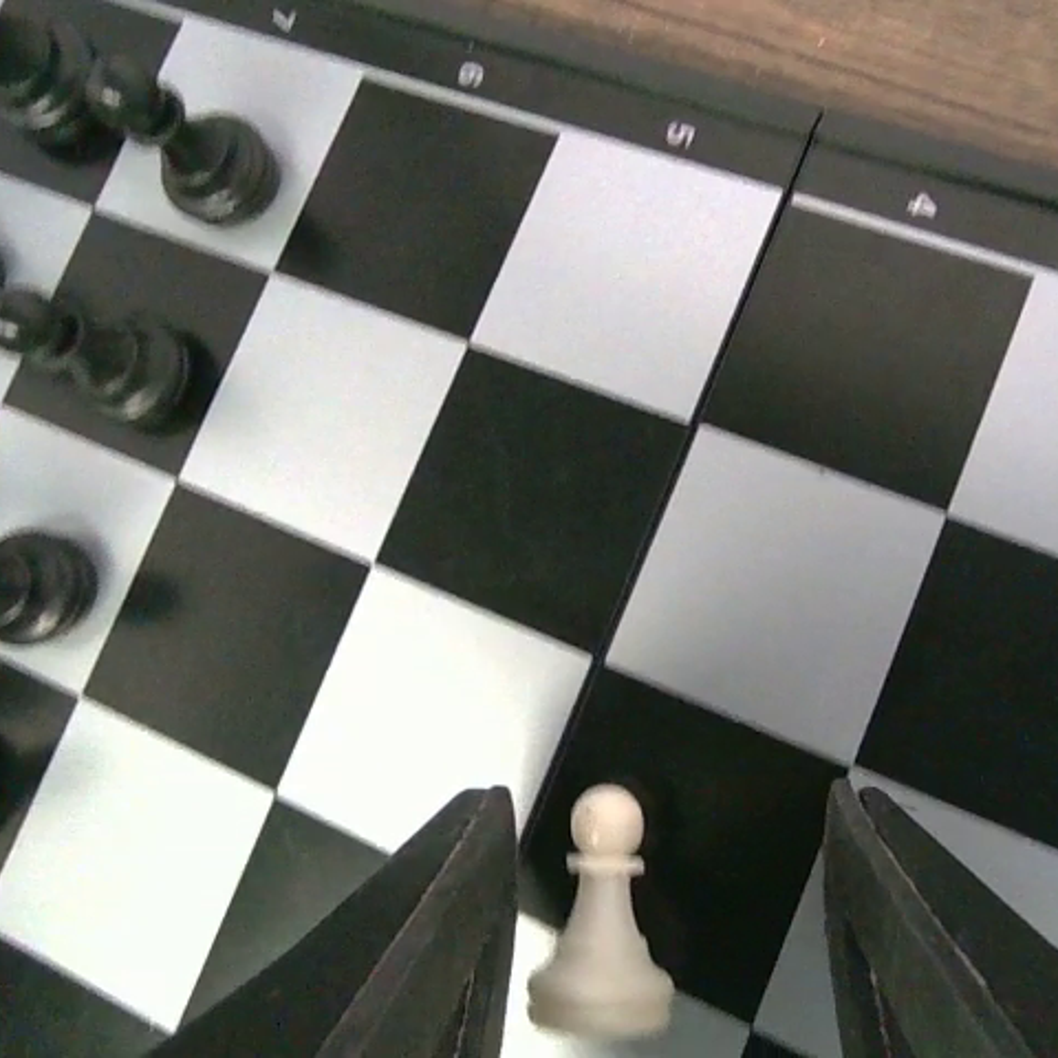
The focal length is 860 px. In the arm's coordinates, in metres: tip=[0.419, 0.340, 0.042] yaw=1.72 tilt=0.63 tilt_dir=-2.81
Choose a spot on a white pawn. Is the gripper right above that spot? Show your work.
White pawn: at (602, 990)
Going straight down, the gripper lands at: (675, 830)
Gap right in the picture ~ -0.005 m
Gap up in the picture ~ -0.013 m
Picture right, in the arm's axes = (cos(yaw), sin(yaw)) = (cos(1.72), sin(1.72)) = (-0.149, 0.989)
Picture up, in the arm's axes = (-sin(yaw), cos(yaw)) = (-0.989, -0.149)
Move = gap right * picture right + gap up * picture up = -0.005 * (-0.149, 0.989) + (-0.013) * (-0.989, -0.149) = (0.014, -0.003) m
Target = tip + move = (0.419, 0.340) + (0.014, -0.003) = (0.433, 0.337) m
Distance to move = sqrt(0.014**2 + (-0.003)**2) = 0.014 m
Lined up (within 0.02 m)? 0.014 < 0.02, so yes
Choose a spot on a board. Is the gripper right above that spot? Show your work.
Board: at (726, 450)
Going straight down, the gripper lands at: (675, 830)
Gap right in the picture ~ 0.007 m
Gap up in the picture ~ 0.045 m
Picture right, in the arm's axes = (cos(yaw), sin(yaw)) = (cos(1.72), sin(1.72)) = (-0.149, 0.989)
Picture up, in the arm's axes = (-sin(yaw), cos(yaw)) = (-0.989, -0.149)
Move = gap right * picture right + gap up * picture up = 0.007 * (-0.149, 0.989) + 0.045 * (-0.989, -0.149) = (-0.046, 0.000) m
Target = tip + move = (0.419, 0.340) + (-0.046, 0.000) = (0.373, 0.340) m
Distance to move = sqrt((-0.046)**2 + 0.000**2) = 0.046 m
Lined up (within 0.02 m)? 0.046 >= 0.02, so no
